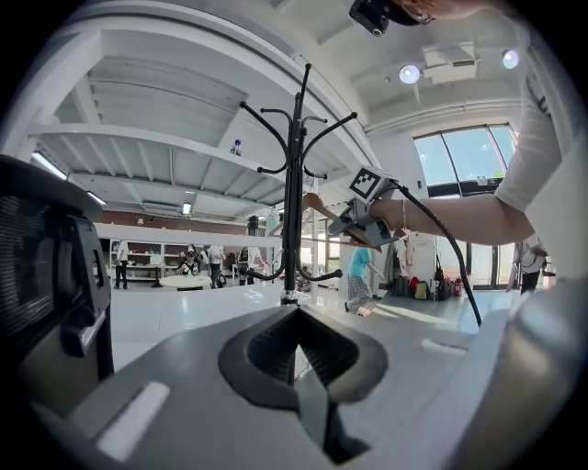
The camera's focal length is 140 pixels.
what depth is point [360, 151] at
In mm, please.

1775

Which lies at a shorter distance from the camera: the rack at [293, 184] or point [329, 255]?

rack at [293, 184]

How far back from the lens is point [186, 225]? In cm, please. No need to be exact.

364

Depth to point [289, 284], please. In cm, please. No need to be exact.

35

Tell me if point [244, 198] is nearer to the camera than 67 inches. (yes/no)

yes

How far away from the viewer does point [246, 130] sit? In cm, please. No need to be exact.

147

